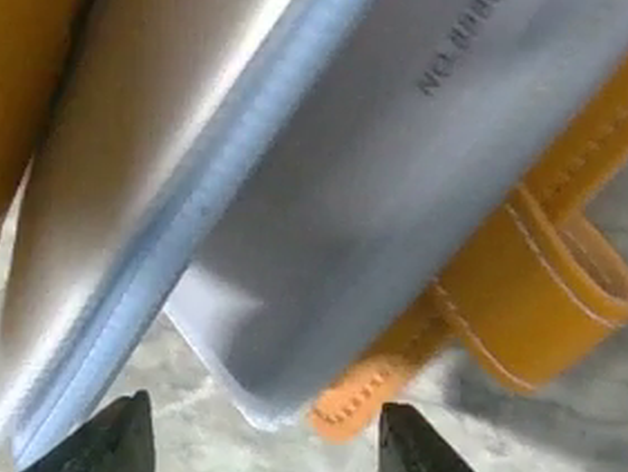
What's the distance from my viewpoint to the credit cards at pixel (452, 79)? Round it.

About 5 inches

Answer this for the image: the surface at (524, 77) closer to the camera than the surface at (325, 274)?

Yes

Please tell me the depth of the surface at (12, 74) as seen from the camera. Round it.

About 4 inches

Which is nearer in depth, the surface at (132, 240) or the surface at (314, 470)?

The surface at (132, 240)

What is the depth value of the surface at (18, 115)? Round it.

About 4 inches

What's the length of the vector from the surface at (132, 240) to the surface at (524, 77)? Round it.

About 2 inches

